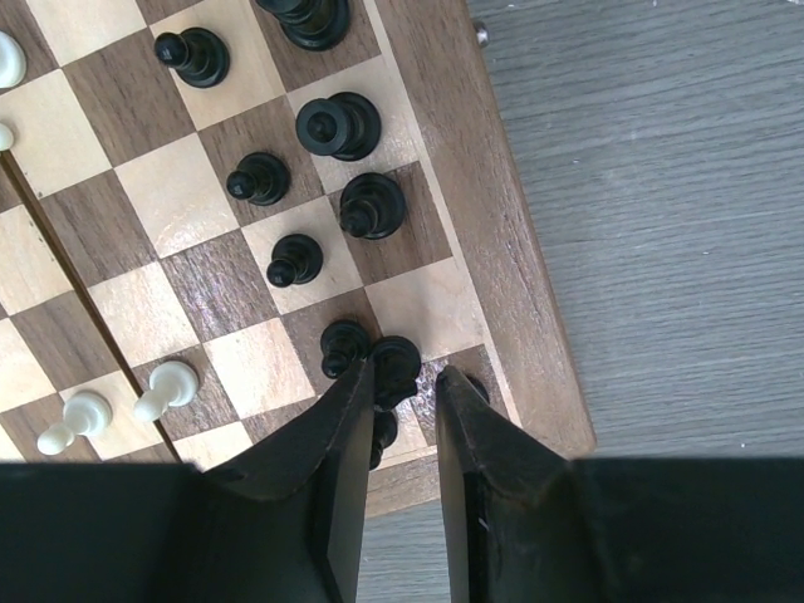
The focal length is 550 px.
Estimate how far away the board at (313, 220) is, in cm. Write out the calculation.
Physical span ≈ 14.5 cm
Opposite edges: (82, 290), (512, 161)
Span in the image = √((512 - 82)² + (290 - 161)²) = 449 px
Distance = focal length × physical span / span in the image = 550 × 14.5 / 449 = 17.8 cm
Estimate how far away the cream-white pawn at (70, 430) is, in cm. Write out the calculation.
Physical span ≈ 2.5 cm
Opposite edges: (47, 454), (102, 398)
Span in the image = √((102 - 47)² + (454 - 398)²) = 78 px
Distance = focal length × physical span / span in the image = 550 × 2.5 / 78 = 17.6 cm
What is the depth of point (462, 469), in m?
0.08
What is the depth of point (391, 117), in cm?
15.7
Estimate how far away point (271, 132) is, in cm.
16.0
